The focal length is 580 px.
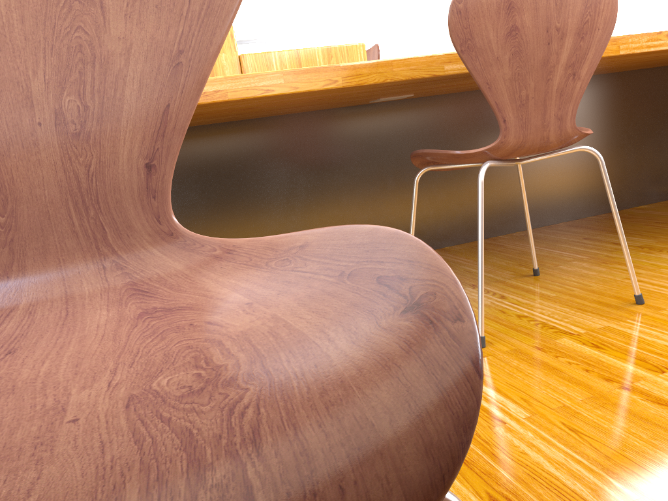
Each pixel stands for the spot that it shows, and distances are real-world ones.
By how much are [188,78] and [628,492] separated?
2.18 feet

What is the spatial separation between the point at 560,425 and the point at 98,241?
0.72 meters

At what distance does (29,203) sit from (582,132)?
1.15 meters

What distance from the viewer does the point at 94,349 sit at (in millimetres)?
293

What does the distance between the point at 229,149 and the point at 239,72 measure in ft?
1.22

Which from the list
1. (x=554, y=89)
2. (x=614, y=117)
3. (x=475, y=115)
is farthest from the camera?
(x=614, y=117)

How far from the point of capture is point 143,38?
399 millimetres

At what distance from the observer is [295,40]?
21.6ft

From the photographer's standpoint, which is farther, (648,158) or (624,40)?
(648,158)

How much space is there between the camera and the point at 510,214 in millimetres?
2244

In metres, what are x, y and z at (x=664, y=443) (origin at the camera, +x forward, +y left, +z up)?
(0.77, -0.44, -0.26)

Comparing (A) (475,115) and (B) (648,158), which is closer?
(A) (475,115)

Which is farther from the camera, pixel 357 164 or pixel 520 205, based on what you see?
pixel 520 205

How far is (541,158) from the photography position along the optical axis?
127 cm

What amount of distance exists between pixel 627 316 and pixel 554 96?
489mm

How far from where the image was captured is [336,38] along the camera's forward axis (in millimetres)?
6740

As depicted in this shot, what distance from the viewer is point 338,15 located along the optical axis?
6.71 meters

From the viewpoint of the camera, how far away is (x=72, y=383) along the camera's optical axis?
25 centimetres

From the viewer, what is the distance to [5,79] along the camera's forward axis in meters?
0.38

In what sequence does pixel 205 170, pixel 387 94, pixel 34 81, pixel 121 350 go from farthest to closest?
pixel 205 170 > pixel 387 94 > pixel 34 81 > pixel 121 350

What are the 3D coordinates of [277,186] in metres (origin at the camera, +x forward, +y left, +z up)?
(1.94, 0.19, 0.22)

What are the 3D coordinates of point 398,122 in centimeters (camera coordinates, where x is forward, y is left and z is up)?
(205, -23, 45)

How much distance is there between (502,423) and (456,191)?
1.38m
